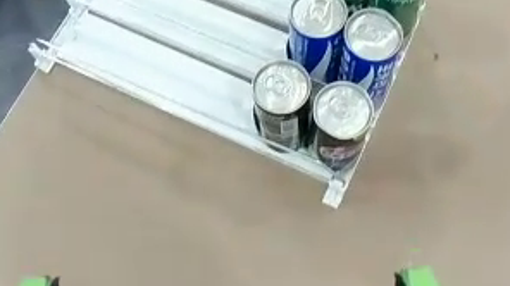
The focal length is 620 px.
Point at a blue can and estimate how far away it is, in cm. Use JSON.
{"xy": [317, 16], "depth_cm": 53.9}
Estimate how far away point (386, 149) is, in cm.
63.1
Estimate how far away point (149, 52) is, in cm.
69.1
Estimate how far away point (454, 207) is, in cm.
60.0
